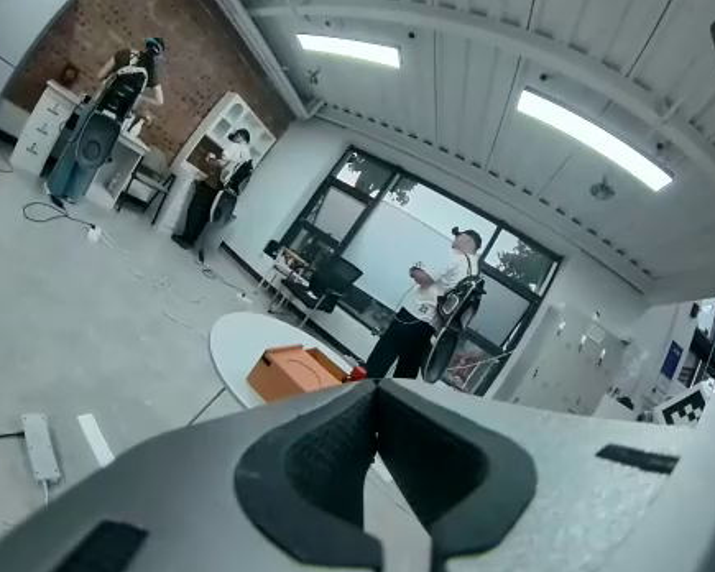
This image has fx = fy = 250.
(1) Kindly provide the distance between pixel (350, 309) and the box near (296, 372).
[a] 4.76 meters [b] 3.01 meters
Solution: [b]
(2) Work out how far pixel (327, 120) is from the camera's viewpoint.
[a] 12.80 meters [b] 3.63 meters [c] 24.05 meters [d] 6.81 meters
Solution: [b]
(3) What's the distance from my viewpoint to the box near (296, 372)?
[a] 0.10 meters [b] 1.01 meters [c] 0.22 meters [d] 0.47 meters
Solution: [d]
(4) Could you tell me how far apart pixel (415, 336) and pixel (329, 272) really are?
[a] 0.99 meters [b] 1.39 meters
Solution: [b]
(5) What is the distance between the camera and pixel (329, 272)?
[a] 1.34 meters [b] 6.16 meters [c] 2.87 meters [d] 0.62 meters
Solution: [c]
